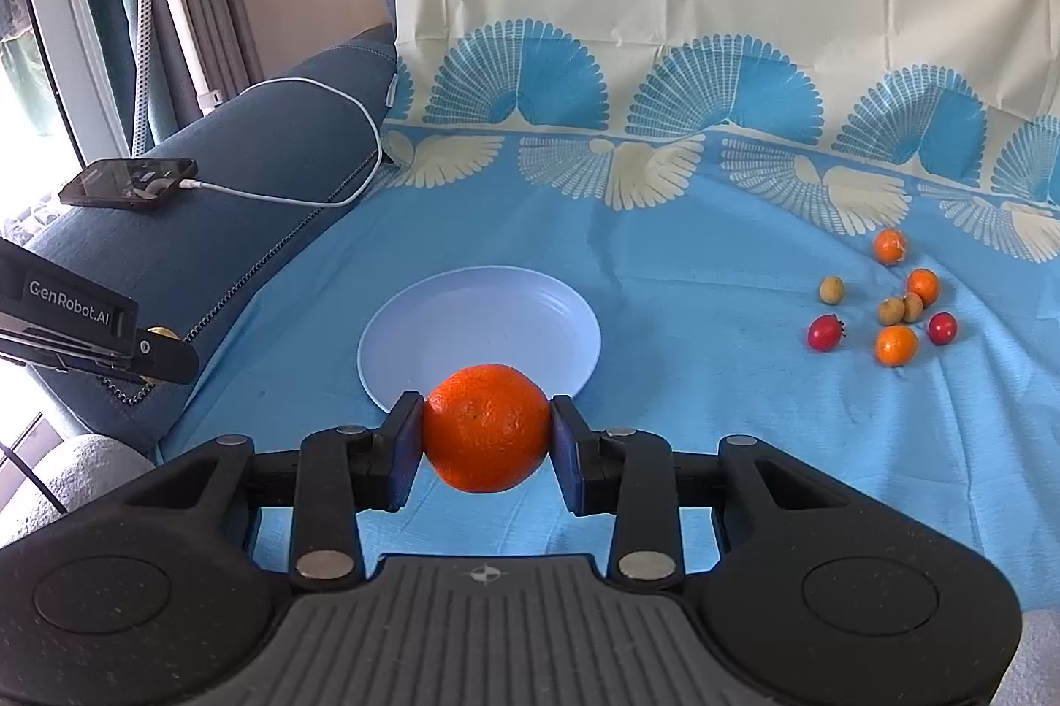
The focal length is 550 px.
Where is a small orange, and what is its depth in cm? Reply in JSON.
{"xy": [486, 420], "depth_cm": 11.9}
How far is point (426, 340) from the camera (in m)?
0.461
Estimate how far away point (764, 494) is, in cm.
7.1
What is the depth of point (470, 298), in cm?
49.3
